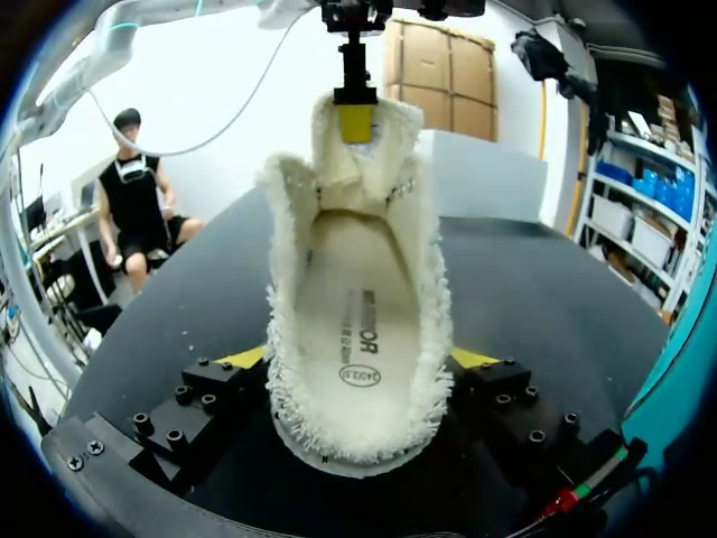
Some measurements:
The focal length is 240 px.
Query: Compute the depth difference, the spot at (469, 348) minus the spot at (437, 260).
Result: 1.2 in
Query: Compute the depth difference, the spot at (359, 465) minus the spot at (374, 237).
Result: -4.3 in
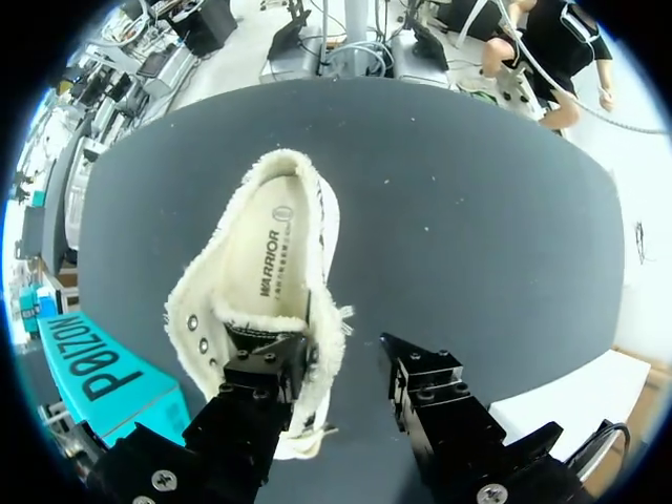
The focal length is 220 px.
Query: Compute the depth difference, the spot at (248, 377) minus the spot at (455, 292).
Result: -4.3 in
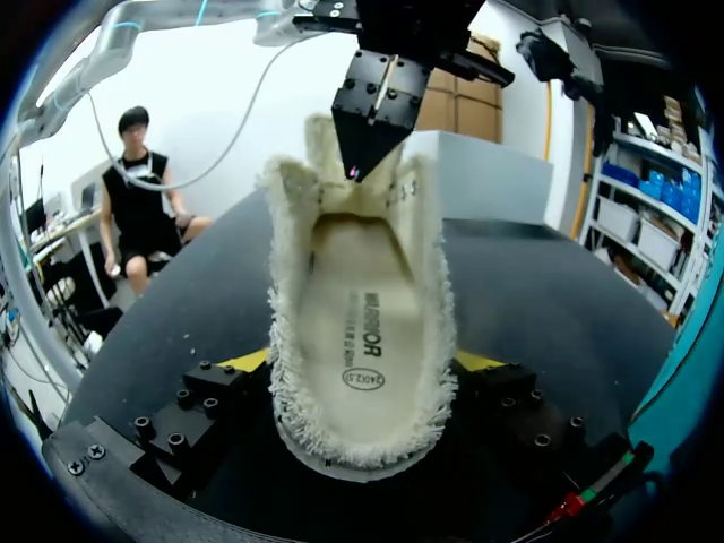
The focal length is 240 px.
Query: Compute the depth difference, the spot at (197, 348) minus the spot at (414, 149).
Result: -11.2 in
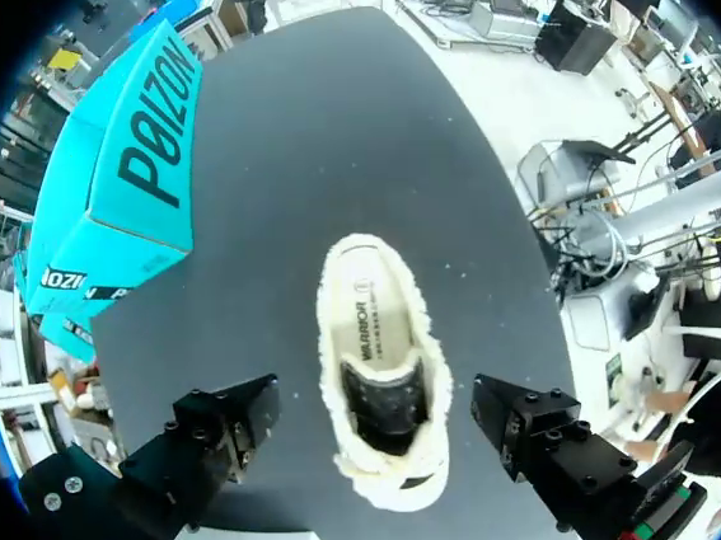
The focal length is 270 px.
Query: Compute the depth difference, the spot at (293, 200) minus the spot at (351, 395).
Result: 3.8 in
